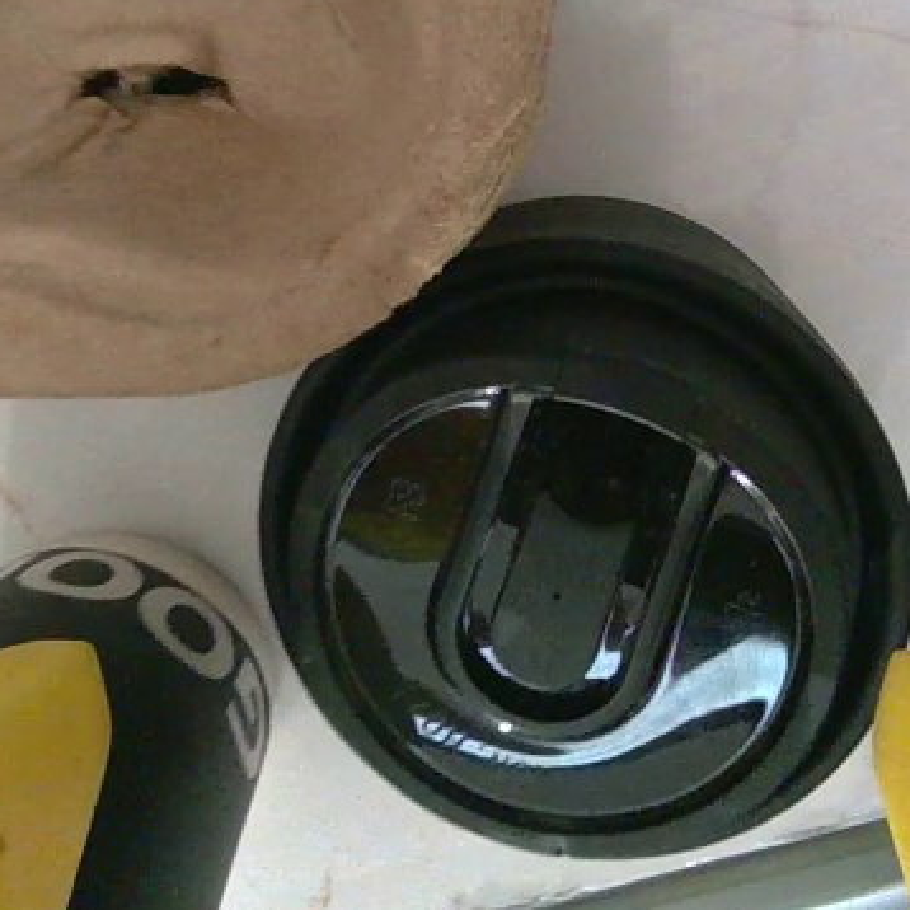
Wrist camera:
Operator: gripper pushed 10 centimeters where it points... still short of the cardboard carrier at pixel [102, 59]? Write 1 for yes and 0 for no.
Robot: 0
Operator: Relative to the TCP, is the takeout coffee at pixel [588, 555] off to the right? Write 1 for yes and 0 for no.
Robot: 1
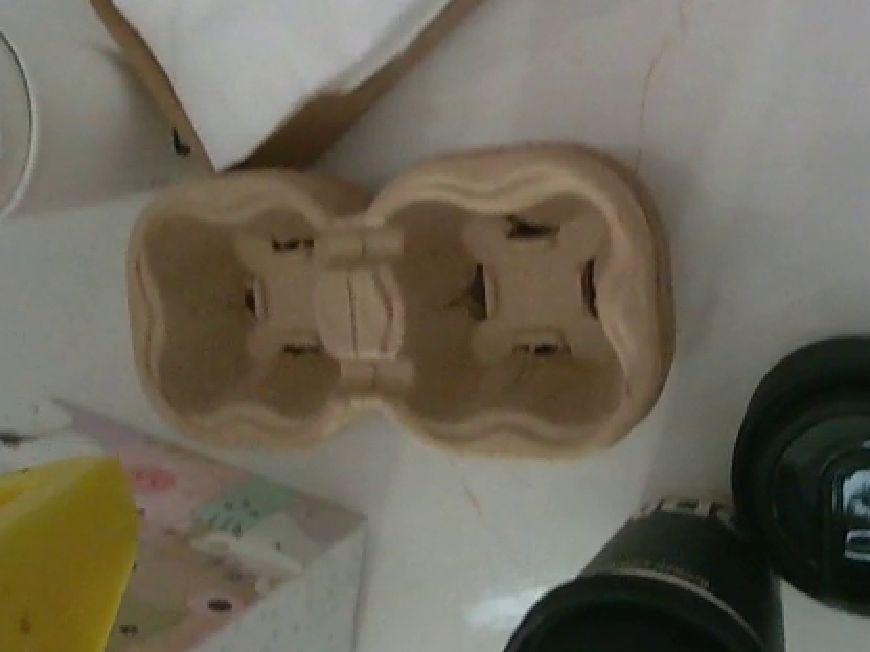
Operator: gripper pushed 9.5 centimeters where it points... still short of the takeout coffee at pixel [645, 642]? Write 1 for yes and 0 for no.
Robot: 0
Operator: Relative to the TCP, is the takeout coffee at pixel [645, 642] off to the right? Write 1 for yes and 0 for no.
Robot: 1
